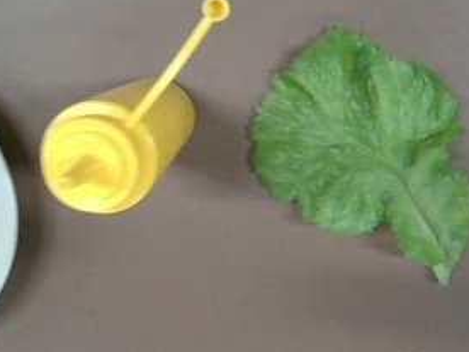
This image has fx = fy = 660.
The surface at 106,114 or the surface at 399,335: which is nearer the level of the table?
surface at 399,335
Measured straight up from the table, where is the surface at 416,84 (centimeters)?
2.8
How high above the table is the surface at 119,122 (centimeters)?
14.2
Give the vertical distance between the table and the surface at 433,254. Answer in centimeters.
1.7
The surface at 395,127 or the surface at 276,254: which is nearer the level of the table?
surface at 276,254
